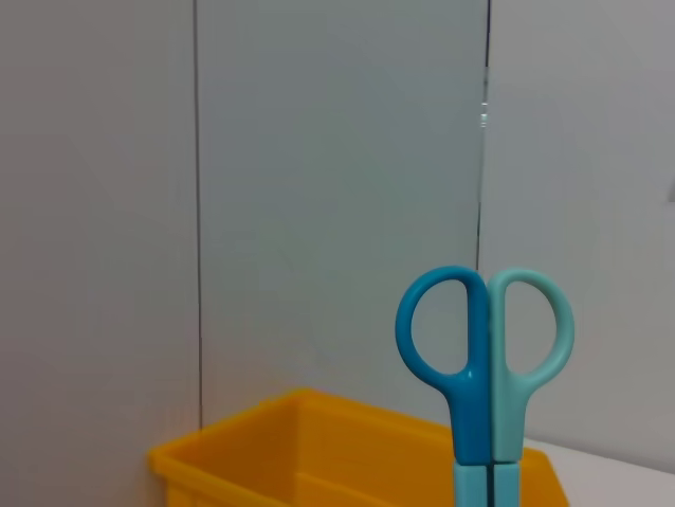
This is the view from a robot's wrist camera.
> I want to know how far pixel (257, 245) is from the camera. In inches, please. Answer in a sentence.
Looking through the camera, pixel (257, 245) is about 17.5 inches away.
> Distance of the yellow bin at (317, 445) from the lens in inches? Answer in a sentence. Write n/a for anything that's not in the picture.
The yellow bin at (317, 445) has a depth from the camera of 18.1 inches.
